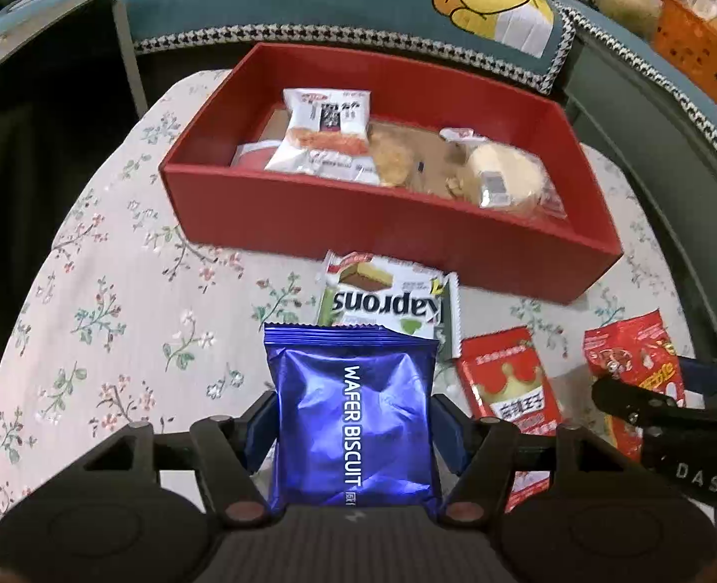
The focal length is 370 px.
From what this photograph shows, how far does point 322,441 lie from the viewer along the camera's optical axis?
0.427ft

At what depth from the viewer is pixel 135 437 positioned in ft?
0.25

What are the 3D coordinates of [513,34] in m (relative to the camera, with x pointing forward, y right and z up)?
(0.435, 0.236, 0.396)

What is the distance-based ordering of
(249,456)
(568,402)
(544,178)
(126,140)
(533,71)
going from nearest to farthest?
1. (249,456)
2. (568,402)
3. (544,178)
4. (126,140)
5. (533,71)

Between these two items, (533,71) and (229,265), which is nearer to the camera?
(229,265)

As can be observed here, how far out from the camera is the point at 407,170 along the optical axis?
0.831ft

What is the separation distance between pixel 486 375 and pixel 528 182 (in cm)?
13.2

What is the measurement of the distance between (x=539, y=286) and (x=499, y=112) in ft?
0.59

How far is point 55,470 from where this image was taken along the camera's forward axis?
14.7 cm

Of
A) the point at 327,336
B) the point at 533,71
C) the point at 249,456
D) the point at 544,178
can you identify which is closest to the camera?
the point at 249,456

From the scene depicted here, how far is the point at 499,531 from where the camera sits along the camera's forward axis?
0.05 metres

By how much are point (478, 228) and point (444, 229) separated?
0.02m

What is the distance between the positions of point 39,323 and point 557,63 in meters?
0.73

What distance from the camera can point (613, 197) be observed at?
33.6 centimetres

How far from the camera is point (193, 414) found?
0.596ft

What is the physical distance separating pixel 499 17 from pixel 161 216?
0.53 m

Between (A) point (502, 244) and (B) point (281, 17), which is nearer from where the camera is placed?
(A) point (502, 244)

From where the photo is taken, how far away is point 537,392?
20.0 cm

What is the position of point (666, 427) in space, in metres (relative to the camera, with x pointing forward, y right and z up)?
(0.106, 0.126, -0.053)

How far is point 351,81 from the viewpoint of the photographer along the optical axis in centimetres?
29.9

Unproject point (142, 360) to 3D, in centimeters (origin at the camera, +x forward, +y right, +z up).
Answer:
(19.2, -12.8, -3.9)

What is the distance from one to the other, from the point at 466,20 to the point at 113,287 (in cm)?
55.1

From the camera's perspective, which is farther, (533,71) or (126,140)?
(533,71)
